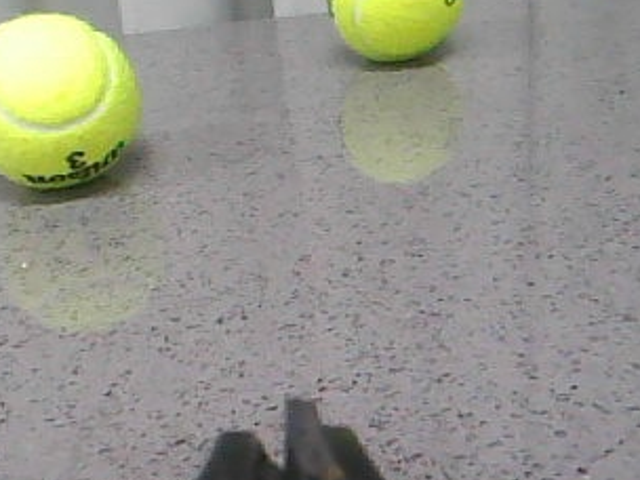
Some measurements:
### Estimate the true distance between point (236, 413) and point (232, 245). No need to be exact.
0.10 m

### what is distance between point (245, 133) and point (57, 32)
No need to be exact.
0.10 m

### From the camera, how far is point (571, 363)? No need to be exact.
0.27 m

